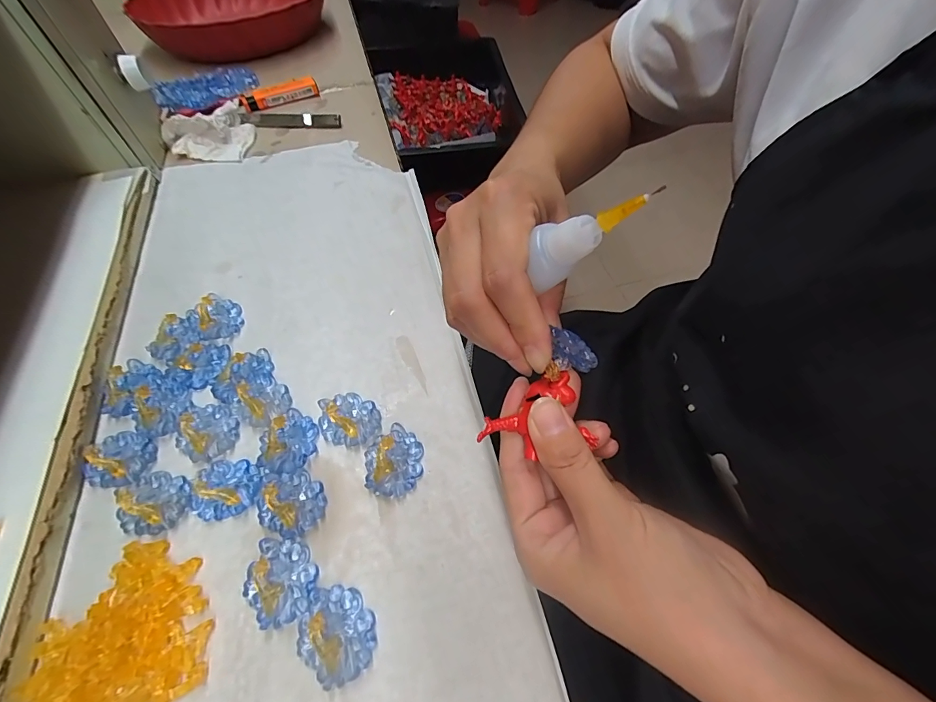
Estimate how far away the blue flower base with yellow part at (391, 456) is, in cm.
21.7
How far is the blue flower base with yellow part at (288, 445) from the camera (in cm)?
22.0
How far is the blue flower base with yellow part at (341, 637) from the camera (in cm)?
17.6
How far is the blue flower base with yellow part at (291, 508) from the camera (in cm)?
20.4
